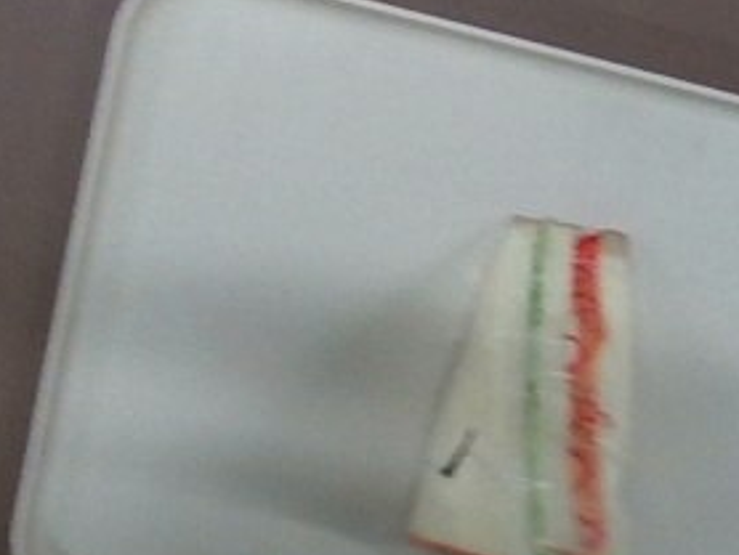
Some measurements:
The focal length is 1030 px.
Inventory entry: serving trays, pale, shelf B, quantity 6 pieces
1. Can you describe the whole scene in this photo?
A slightly blurry view shows a pale tray with a raised rim, lying on a brownish surface. Toward the lower right of the tray is a wedge-shaped item that looks like a layered sandwich, with white layers and green and red stripes. The rest of the visible tray is empty apart from soft shadows.
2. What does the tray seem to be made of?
It seems to be made of smooth, pale plastic.
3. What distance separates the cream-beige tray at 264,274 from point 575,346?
~4.8 in
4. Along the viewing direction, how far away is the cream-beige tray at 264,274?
~15.9 in
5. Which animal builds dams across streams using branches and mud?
The beaver builds dams from branches and mud.
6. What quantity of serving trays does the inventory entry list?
6 pieces
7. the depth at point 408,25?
~15.4 in
